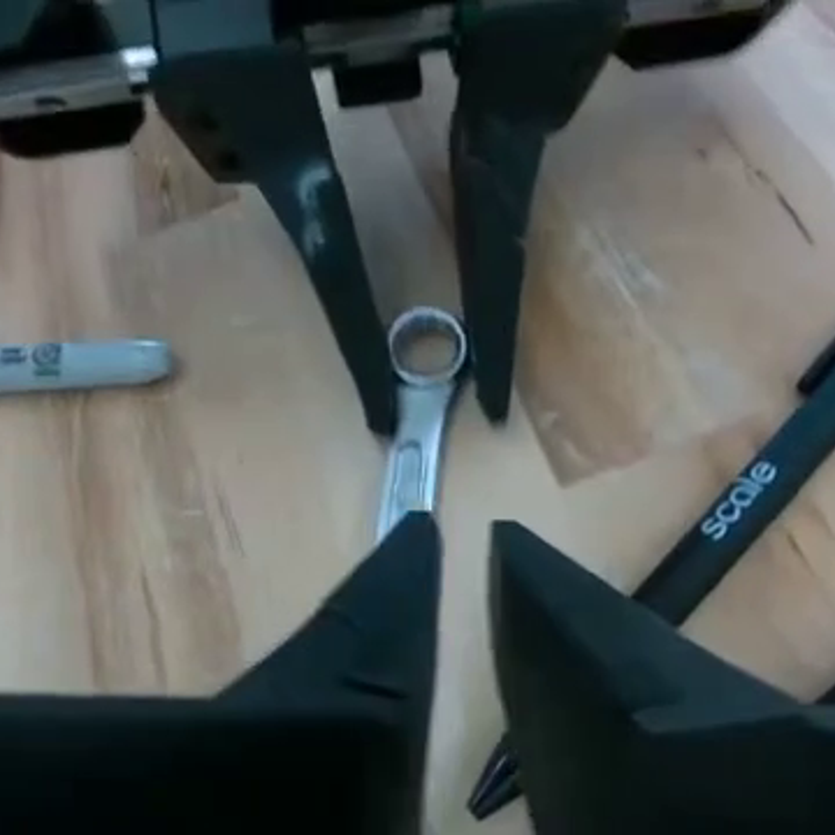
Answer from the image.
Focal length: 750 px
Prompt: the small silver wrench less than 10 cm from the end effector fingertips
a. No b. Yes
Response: b

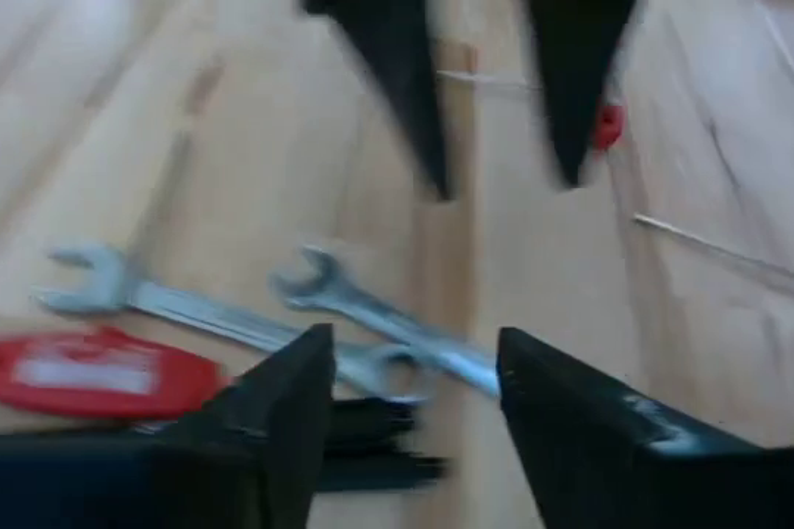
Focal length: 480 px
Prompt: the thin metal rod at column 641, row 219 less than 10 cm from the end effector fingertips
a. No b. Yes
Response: a

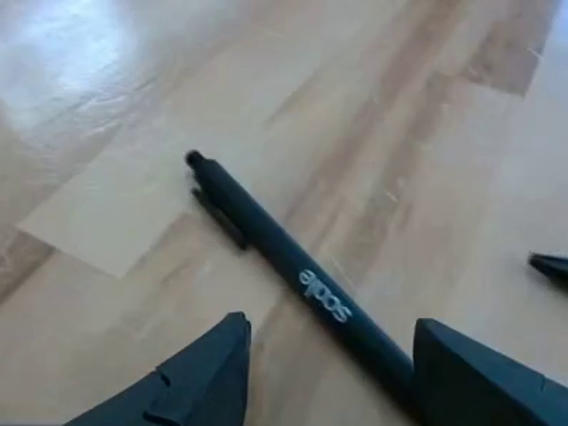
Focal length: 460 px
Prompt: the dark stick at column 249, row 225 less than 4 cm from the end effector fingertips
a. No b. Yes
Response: a

